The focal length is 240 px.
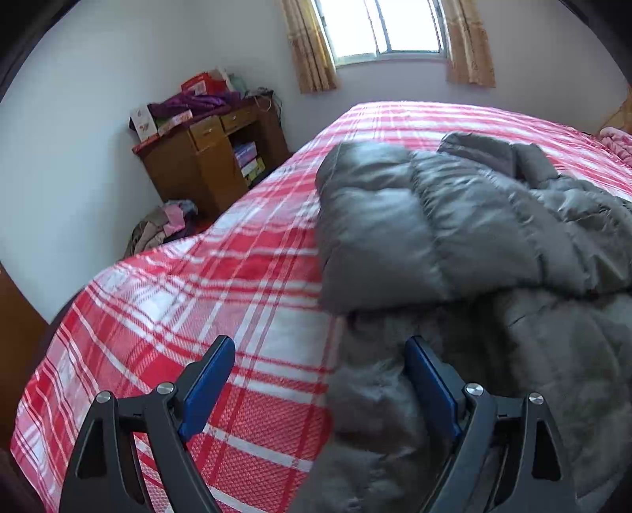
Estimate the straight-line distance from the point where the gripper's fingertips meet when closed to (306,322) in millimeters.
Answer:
44

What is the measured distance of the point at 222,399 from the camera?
0.14m

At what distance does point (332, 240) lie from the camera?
0.442ft

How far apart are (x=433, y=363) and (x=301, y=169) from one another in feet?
1.30

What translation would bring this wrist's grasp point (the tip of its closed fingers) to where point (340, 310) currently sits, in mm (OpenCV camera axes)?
(12, -14, 1)

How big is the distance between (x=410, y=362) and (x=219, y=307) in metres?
0.17

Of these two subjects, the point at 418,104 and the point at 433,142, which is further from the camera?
the point at 418,104

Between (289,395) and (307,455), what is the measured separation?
0.134 feet

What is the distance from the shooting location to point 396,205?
0.14 m

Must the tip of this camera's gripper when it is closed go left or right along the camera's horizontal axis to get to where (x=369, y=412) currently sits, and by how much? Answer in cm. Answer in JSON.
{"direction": "right", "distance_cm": 2.3}

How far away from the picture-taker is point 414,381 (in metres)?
0.10

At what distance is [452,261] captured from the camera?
10.9cm

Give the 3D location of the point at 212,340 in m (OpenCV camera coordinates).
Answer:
(-0.085, 0.055, 0.179)

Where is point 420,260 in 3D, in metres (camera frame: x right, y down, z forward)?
(0.051, -0.006, 0.114)

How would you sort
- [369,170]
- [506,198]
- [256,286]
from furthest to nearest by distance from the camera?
1. [256,286]
2. [369,170]
3. [506,198]

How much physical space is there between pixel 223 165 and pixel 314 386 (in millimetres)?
1592

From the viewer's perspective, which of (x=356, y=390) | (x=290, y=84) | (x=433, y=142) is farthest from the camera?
(x=290, y=84)

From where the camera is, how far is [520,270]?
0.09 metres

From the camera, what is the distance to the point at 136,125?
3.455ft

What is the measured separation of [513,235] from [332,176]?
0.439 ft

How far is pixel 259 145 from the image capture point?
72.68 inches

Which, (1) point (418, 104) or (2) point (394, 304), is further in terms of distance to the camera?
(1) point (418, 104)

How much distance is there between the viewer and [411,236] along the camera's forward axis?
0.401 ft

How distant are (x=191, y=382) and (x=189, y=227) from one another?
1.55 metres

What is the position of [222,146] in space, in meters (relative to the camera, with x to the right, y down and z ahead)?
(-0.623, -0.817, 1.345)

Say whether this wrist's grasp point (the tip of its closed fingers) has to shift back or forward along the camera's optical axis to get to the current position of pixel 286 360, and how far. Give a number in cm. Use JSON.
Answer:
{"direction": "forward", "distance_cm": 2.5}
